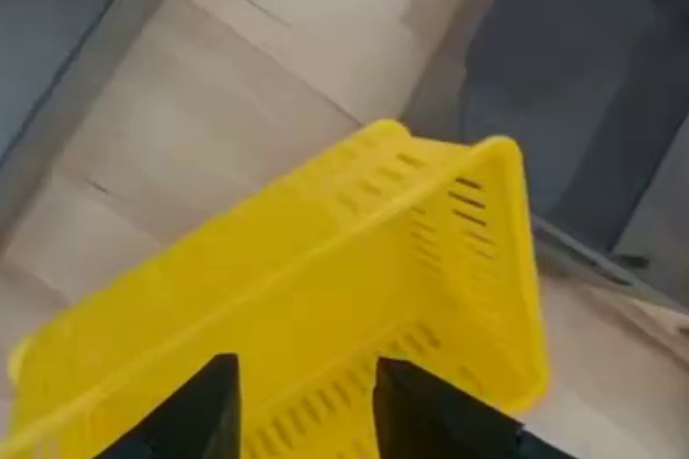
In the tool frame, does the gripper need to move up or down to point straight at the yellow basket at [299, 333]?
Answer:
down
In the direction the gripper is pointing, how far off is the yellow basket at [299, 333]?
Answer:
~0.139 m
